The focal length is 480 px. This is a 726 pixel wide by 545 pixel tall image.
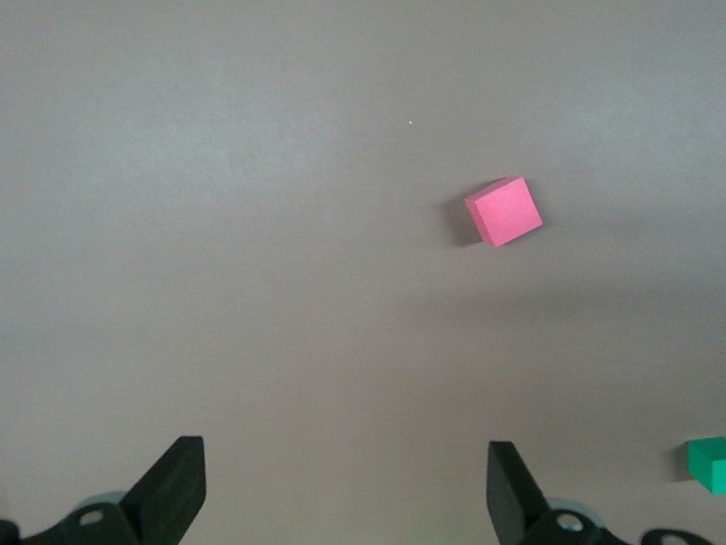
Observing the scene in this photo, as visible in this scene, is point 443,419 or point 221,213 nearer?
point 221,213

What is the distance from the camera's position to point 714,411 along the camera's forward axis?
635 mm

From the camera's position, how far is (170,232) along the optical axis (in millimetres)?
605

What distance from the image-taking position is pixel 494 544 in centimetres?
68.0

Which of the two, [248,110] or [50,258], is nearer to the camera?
[248,110]

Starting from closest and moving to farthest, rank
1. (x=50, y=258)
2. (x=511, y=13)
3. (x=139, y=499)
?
(x=139, y=499) → (x=511, y=13) → (x=50, y=258)

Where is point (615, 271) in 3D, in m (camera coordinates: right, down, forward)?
(0.322, -0.001, 0.602)

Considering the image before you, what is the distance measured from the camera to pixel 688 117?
1.854ft

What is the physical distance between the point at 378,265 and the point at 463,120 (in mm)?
202

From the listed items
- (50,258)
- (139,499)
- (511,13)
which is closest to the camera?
(139,499)

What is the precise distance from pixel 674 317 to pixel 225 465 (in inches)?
25.01

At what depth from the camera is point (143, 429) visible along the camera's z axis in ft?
2.156

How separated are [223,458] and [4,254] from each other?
1.259 feet

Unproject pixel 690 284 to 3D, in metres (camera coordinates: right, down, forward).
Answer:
(0.422, 0.015, 0.603)

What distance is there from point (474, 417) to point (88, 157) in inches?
23.19

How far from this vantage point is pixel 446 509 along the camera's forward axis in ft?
2.201

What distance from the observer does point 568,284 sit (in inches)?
23.88

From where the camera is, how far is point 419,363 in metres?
0.631

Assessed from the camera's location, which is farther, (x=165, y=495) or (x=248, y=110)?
(x=248, y=110)

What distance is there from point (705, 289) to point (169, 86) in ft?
2.330

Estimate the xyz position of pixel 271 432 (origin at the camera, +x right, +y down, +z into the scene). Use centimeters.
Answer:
(-12.4, 21.8, 65.4)

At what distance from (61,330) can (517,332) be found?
23.41 inches

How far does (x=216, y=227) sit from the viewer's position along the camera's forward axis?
23.72 inches
